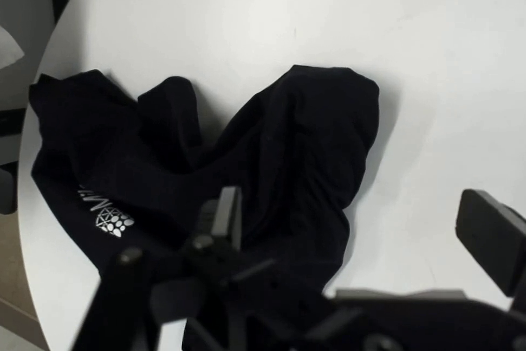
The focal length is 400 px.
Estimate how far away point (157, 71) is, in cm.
42.9
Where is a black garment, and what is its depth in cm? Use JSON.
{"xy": [124, 150], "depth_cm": 36.1}
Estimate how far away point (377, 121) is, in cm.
35.5
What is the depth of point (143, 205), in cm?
35.3
